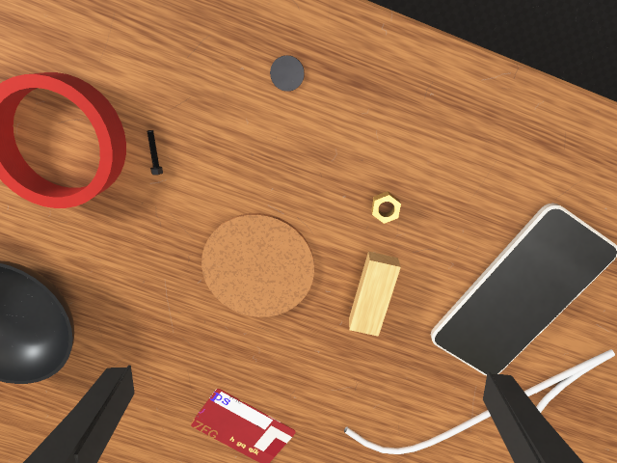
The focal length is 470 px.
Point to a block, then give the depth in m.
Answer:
(374, 293), 0.365 m

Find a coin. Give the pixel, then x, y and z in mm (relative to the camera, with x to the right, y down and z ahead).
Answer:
(286, 72), at (-15, -108, 323)

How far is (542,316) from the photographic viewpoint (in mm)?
374

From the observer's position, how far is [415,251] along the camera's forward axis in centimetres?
36.8

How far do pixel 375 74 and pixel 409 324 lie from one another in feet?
0.66

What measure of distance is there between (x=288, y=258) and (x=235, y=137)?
10.1cm

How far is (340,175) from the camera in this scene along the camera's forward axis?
349 mm

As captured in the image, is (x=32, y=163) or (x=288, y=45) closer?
(x=288, y=45)

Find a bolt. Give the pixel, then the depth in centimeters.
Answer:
(153, 153), 34.5 centimeters

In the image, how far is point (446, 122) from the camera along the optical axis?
331 millimetres

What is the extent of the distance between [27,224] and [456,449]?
423mm

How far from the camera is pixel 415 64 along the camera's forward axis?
318mm

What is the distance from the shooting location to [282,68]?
321mm

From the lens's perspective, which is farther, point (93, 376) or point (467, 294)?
point (93, 376)

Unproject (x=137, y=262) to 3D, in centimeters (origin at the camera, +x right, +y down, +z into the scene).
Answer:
(-13.9, 2.6, 38.5)

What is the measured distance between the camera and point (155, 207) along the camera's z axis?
36.6cm

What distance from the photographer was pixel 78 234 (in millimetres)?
378

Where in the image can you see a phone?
(523, 289)

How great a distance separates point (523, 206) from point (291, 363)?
22.8 centimetres

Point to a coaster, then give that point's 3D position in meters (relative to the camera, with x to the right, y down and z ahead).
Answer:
[257,264], at (-0.040, 0.026, 0.375)

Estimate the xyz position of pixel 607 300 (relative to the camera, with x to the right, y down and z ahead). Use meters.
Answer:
(0.238, 0.055, 0.375)

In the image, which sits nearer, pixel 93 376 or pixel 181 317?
pixel 181 317

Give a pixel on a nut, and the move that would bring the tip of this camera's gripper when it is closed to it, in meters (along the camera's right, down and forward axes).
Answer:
(386, 215), offset (0.058, -0.056, 0.214)
